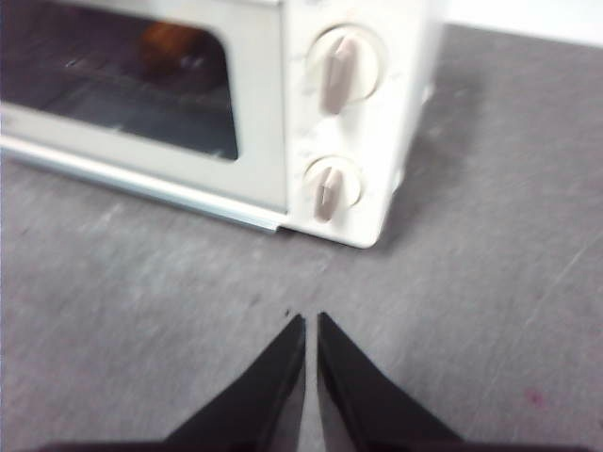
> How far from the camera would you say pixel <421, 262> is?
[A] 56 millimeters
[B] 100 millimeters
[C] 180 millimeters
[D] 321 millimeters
[D] 321 millimeters
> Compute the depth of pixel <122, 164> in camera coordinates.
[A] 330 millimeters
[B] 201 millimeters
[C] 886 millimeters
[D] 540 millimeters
[A] 330 millimeters
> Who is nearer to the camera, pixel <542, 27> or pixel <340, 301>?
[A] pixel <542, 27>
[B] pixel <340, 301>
[B] pixel <340, 301>
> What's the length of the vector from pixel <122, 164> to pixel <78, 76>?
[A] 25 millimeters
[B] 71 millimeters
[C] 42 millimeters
[B] 71 millimeters
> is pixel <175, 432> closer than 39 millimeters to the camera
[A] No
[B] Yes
[A] No
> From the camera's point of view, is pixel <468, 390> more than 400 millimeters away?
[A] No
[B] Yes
[A] No
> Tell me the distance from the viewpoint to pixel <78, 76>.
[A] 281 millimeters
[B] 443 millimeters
[A] 281 millimeters
